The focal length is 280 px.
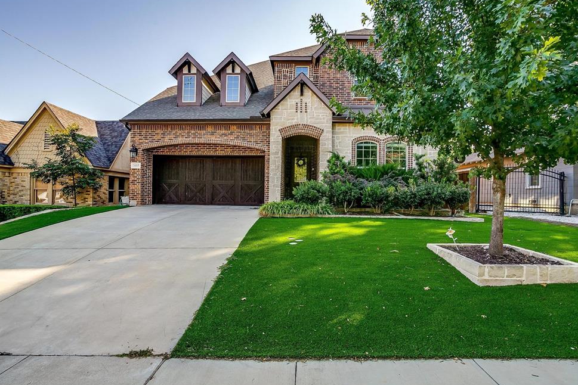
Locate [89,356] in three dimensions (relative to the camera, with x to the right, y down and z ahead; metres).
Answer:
(-1.70, 1.41, 2.42)

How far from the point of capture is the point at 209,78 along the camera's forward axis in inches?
592

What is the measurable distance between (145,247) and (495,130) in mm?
6197

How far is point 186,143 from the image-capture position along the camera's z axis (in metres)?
13.5

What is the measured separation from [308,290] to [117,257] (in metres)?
3.65

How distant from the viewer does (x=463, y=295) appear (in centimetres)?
333

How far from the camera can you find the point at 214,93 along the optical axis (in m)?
16.0

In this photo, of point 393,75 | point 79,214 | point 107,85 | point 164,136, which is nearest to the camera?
point 393,75

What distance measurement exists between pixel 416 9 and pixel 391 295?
397cm

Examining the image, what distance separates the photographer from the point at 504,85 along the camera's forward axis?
10.8 ft

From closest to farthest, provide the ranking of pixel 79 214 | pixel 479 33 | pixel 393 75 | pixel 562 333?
pixel 562 333 < pixel 479 33 < pixel 393 75 < pixel 79 214

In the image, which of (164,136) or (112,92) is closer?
(164,136)

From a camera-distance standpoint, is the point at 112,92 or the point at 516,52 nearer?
the point at 516,52

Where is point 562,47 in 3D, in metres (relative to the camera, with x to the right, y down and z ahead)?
(3.26, -1.72, 3.38)

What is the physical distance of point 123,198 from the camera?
47.7 feet

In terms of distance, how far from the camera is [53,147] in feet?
50.8

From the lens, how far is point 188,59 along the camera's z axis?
13982mm

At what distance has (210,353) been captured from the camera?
2396mm

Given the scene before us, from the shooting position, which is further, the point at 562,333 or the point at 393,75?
the point at 393,75

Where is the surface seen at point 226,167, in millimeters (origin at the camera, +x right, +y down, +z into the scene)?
(-3117, -1235, 14279)

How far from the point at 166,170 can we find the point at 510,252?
14.0m

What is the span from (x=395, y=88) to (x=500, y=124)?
161cm

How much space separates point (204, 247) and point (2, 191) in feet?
55.0
